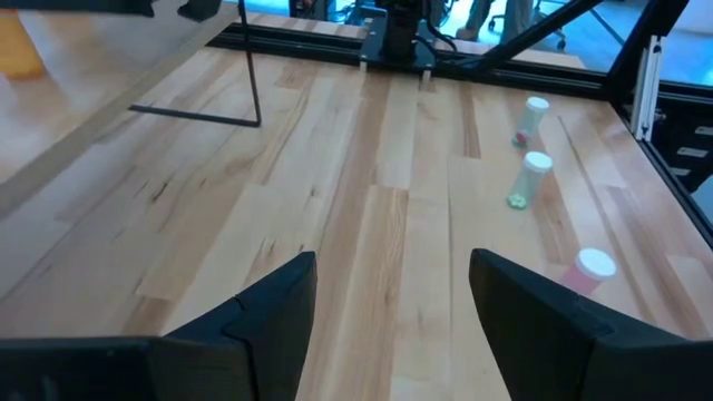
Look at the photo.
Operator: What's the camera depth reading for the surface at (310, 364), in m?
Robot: 0.263 meters
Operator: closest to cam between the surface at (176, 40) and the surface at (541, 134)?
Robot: The surface at (176, 40)
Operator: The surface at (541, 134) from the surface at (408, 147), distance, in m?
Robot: 0.205 meters
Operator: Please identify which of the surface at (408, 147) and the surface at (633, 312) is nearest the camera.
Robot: The surface at (633, 312)
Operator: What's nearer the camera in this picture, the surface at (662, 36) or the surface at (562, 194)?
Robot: The surface at (562, 194)
